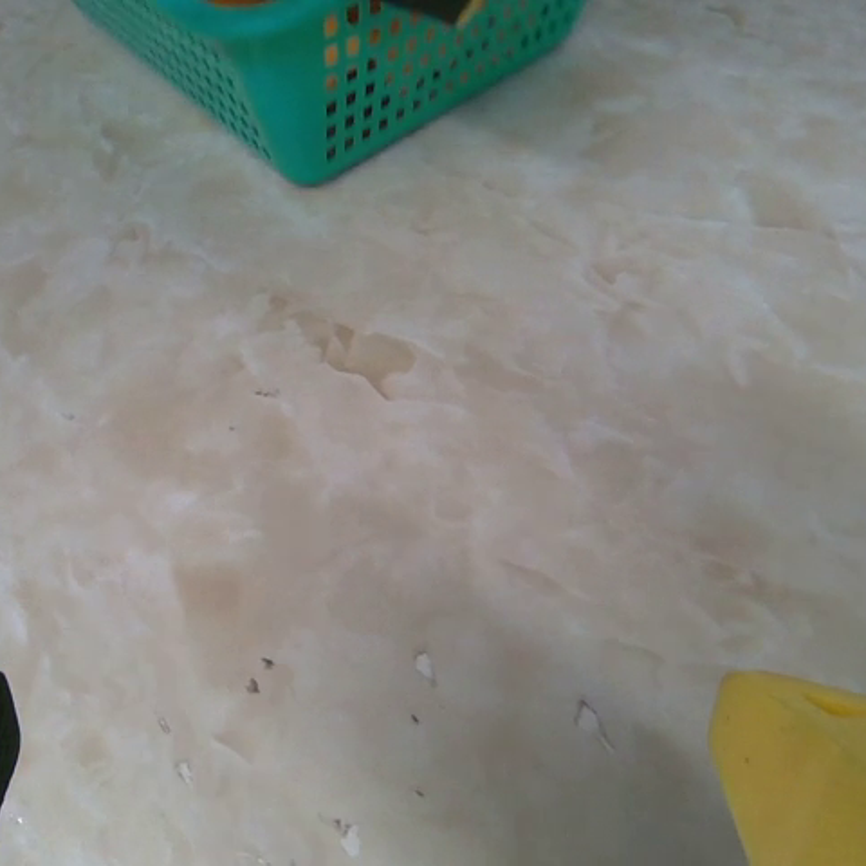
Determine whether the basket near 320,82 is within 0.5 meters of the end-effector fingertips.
yes

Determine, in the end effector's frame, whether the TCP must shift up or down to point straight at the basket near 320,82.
up

